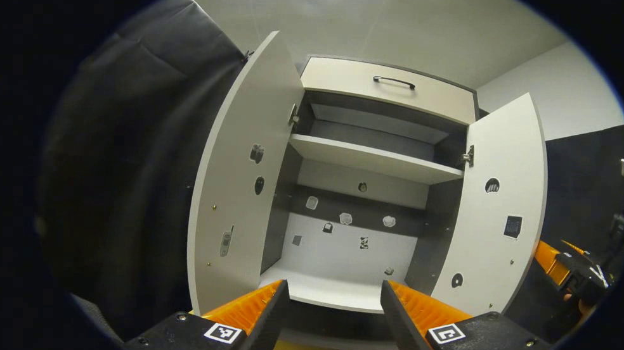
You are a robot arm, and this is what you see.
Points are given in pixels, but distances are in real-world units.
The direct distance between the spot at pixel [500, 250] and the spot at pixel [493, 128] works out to thirty-one centimetres.
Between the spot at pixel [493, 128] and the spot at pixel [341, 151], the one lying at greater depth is the spot at pixel [341, 151].
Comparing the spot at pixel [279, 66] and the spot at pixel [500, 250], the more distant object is the spot at pixel [279, 66].
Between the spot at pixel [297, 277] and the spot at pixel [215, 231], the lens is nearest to the spot at pixel [215, 231].
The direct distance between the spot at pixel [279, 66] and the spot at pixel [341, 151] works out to thirty centimetres.
